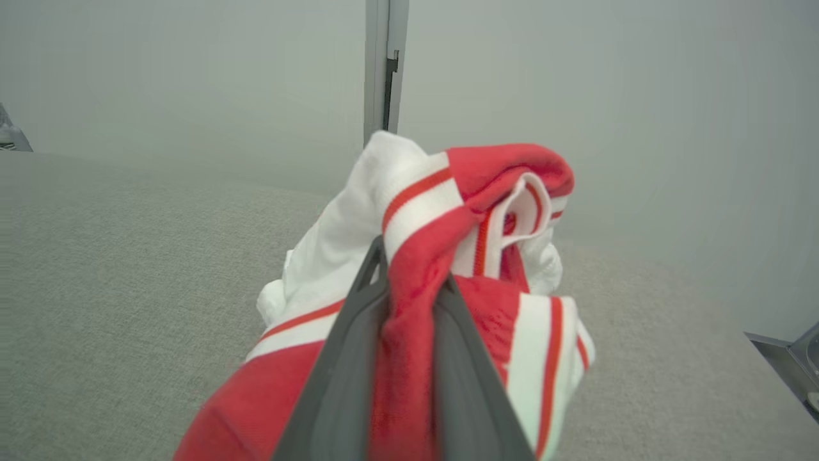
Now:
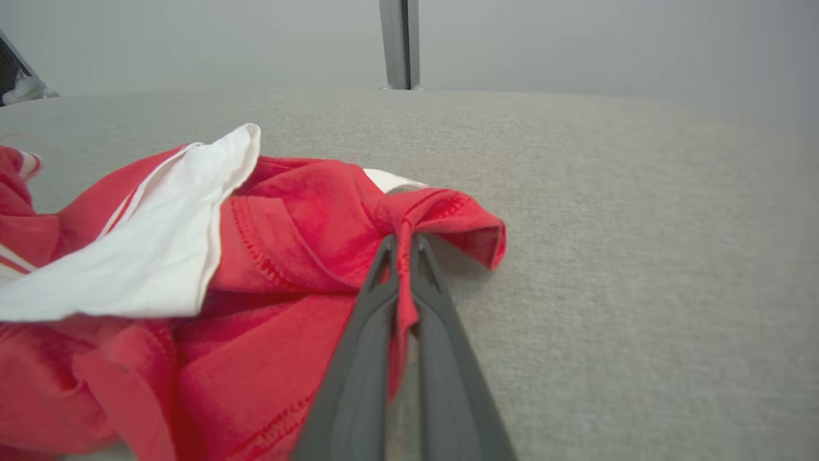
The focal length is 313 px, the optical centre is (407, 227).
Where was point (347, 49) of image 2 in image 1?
[329, 147]
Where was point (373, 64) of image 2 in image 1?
[352, 162]
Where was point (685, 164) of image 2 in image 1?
[607, 324]
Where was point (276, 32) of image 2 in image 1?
[265, 122]
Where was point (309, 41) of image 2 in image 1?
[295, 134]
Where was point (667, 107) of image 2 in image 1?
[596, 258]
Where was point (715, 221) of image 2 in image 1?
[627, 387]
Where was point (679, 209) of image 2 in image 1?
[599, 373]
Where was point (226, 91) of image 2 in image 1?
[209, 188]
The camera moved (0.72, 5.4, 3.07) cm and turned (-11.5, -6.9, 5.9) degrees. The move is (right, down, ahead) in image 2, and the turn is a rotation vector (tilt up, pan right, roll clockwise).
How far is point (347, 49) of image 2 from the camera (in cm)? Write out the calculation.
Same point in image 1: (329, 147)
Lens distortion: small
With the camera's turn undone = (329, 147) rotated by (11.5, 6.9, -5.9) degrees = (353, 86)
Shift in y = 86 - 49 = 37 px
Pixels from centre = 86 - 227 = -141 px
Depth = (focal length · move down - pixels from centre · move ahead) / shift = (313 · 5.4 - (-141) · 3.07) / 37 = (1690.2 - (-432.87)) / 37 = 2123.07 / 37 = 57.4 cm
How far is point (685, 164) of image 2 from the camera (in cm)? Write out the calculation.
Same point in image 1: (607, 324)
Lens distortion: too large to triangulate
Depth by eye ≈ 20.8 cm
